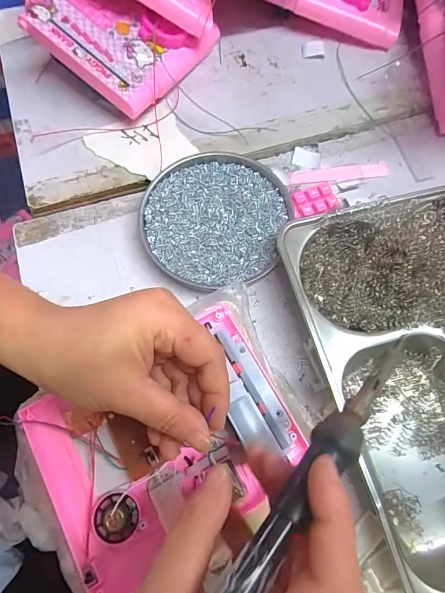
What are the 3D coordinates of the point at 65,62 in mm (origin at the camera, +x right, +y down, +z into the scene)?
(-149, -222, 346)

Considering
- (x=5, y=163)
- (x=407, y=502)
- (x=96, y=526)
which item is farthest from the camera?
(x=5, y=163)

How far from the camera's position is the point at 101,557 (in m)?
0.227

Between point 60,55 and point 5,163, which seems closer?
point 60,55

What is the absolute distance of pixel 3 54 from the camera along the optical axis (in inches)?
16.55

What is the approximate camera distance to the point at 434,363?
0.288m

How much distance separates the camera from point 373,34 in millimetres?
410

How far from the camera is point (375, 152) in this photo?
382mm

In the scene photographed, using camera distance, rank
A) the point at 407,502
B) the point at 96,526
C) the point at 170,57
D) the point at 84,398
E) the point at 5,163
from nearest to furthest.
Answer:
the point at 84,398
the point at 96,526
the point at 407,502
the point at 170,57
the point at 5,163

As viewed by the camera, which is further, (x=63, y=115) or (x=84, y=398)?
(x=63, y=115)

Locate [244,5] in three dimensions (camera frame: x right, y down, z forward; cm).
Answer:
(2.6, -34.7, 43.4)

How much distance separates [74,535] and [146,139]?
0.342 m

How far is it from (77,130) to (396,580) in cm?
46.6

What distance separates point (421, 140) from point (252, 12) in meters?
0.250

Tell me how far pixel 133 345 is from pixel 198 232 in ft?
0.570

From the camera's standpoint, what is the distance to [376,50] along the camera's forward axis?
0.418 meters

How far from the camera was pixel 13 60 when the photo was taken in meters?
0.415

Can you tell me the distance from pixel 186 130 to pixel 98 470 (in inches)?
12.66

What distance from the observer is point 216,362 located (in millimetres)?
201

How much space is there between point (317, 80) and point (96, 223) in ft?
0.942

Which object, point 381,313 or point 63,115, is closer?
point 381,313

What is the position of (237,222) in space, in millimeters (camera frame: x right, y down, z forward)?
(14, -69, 340)

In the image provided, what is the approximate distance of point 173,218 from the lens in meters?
0.337
